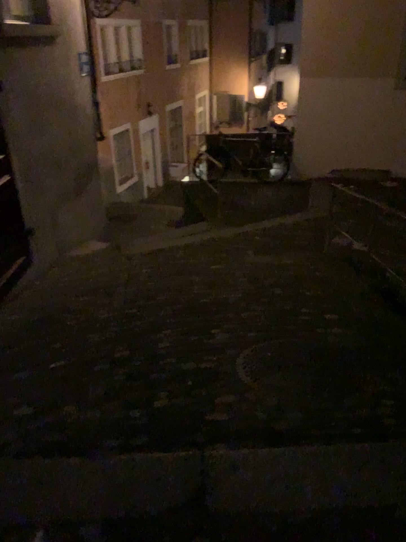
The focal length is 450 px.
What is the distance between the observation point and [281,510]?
157 centimetres

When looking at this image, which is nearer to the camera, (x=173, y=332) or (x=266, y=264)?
(x=173, y=332)

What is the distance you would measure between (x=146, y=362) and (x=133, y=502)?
118cm

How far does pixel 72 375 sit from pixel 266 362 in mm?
1147

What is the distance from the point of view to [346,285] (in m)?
3.97

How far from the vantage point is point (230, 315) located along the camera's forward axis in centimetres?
343

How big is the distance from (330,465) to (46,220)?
3925mm

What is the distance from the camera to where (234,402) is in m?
2.29

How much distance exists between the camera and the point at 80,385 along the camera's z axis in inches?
99.2

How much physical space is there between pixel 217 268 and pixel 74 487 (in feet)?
10.2

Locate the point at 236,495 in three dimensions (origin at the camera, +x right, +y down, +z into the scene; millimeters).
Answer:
(126, 832, 1637)

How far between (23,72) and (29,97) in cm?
25

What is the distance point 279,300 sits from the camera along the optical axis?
366cm

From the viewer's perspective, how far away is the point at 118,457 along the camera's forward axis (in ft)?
6.03

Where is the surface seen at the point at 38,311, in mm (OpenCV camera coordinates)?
(-1311, 368, 3617)

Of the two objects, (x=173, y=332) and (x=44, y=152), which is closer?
(x=173, y=332)

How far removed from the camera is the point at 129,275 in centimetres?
456

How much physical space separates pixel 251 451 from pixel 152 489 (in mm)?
432

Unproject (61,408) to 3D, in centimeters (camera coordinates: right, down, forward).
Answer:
(-71, 72, 229)

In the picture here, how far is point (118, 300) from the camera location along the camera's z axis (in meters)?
3.86
